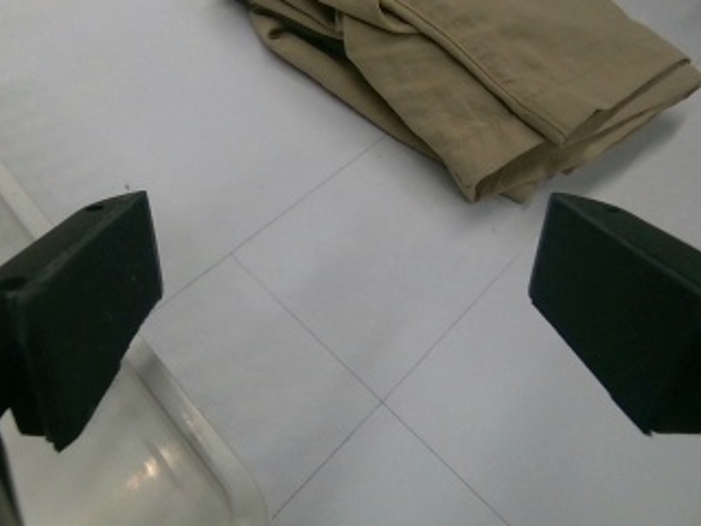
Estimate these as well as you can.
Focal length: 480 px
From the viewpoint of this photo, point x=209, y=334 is 19.1 centimetres away.
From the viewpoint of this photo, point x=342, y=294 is 20.7 centimetres away.
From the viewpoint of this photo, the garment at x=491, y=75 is 21.8 centimetres away.
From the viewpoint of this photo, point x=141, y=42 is 28.2 centimetres away.
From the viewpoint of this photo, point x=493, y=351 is 20.1 centimetres away.
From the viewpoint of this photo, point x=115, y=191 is 22.3 centimetres away.
